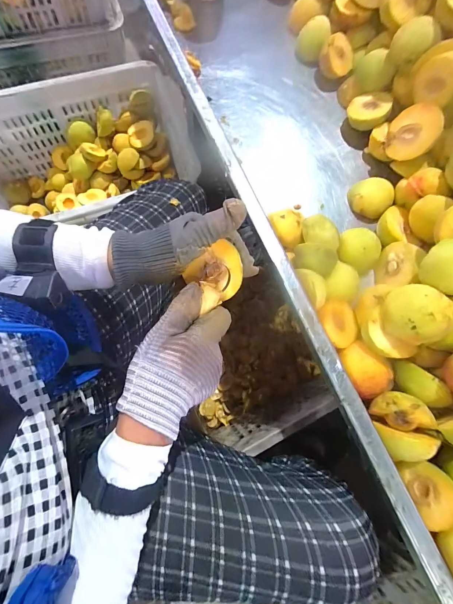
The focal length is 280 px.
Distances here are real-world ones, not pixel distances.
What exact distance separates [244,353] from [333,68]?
22.75 inches

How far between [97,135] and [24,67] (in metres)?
0.223

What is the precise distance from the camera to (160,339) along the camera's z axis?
242 mm

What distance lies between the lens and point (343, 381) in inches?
13.01

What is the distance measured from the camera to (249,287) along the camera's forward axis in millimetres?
770

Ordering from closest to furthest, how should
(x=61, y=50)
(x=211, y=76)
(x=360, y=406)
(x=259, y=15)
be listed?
(x=360, y=406), (x=211, y=76), (x=259, y=15), (x=61, y=50)

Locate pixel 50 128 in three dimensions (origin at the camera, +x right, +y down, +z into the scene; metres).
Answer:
(-0.449, -0.437, 0.676)

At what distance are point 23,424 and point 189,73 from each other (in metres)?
0.501

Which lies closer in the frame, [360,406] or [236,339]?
[360,406]

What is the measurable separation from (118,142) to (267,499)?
774 millimetres

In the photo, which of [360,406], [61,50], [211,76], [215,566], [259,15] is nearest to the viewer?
[215,566]

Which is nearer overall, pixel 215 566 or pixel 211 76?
pixel 215 566

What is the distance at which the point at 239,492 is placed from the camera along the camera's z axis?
0.302 metres

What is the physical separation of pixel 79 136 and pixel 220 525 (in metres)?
0.852

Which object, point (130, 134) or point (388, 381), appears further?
point (130, 134)

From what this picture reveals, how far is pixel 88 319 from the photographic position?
1.186 feet

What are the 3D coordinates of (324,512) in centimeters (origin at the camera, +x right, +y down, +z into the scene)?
(9.4, 20.7, 28.9)

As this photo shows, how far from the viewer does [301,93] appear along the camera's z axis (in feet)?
1.653

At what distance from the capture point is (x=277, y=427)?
474 mm

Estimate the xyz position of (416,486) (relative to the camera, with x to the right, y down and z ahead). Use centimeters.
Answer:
(20.5, 20.1, 33.0)

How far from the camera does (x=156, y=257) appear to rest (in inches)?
9.84

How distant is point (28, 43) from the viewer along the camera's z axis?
1.989ft

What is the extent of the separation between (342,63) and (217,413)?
28.17 inches
